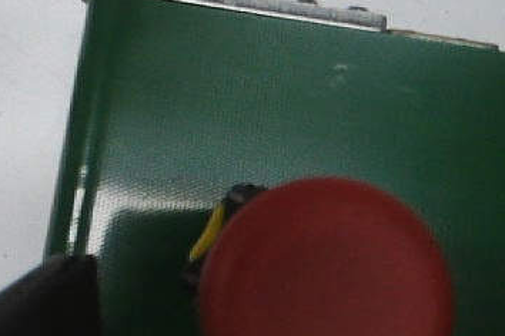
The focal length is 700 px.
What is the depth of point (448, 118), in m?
0.19
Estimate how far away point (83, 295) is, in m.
0.10
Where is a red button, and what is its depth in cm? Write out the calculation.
Position in the image: (328, 289)
Endpoints: (199, 306), (452, 306)
Size in the image = 452 - 199 = 253 px
Physical size ~ 4.2 cm
Depth = focal length * physical size / size in the image = 700 * 4.2 / 253 = 11.6 cm
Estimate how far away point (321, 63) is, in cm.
18.5
